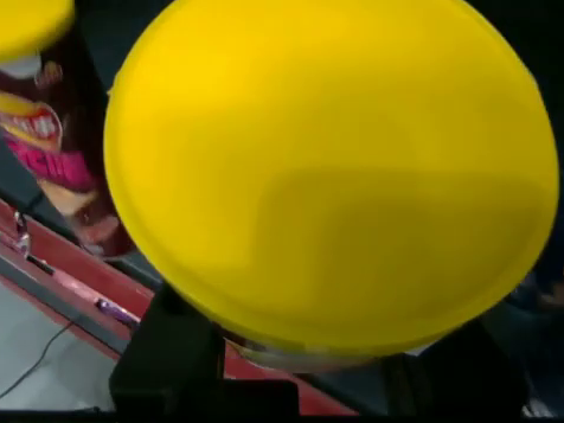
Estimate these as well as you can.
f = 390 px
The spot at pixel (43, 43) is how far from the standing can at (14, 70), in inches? 0.7 in
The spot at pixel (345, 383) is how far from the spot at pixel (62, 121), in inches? 10.2 in
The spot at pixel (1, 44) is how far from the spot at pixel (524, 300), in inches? 15.1 in
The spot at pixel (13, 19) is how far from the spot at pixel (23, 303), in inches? 49.6 in
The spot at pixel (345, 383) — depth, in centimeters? 30.0 cm
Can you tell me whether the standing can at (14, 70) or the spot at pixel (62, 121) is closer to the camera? the standing can at (14, 70)
